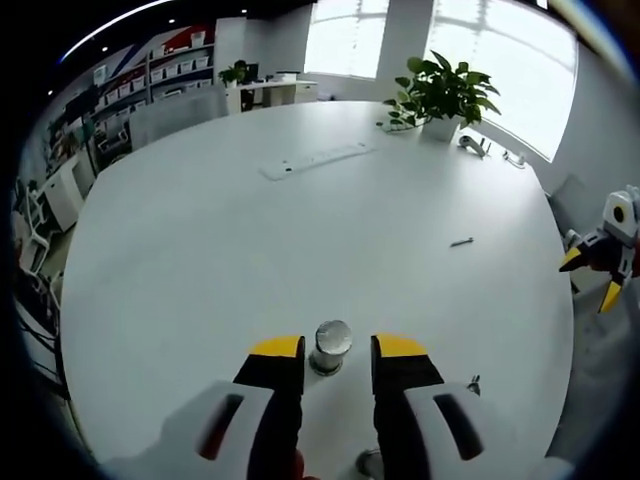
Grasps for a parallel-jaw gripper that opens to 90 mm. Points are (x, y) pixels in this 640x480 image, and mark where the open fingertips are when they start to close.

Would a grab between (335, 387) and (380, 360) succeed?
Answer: No

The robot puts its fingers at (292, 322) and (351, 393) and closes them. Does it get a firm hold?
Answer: Yes

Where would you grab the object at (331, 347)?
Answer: [[297, 340], [358, 362]]

